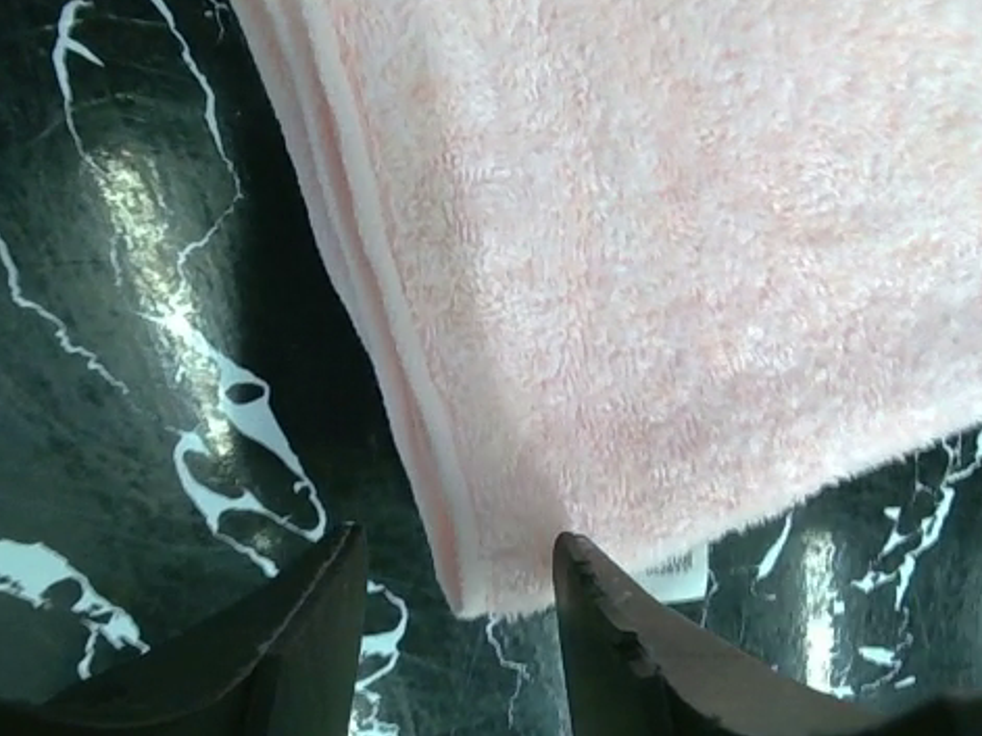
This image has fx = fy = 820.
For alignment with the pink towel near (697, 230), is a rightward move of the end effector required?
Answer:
Yes
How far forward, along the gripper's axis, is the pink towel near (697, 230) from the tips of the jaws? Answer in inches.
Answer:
1.8
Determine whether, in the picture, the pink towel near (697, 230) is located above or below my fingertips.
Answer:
Above
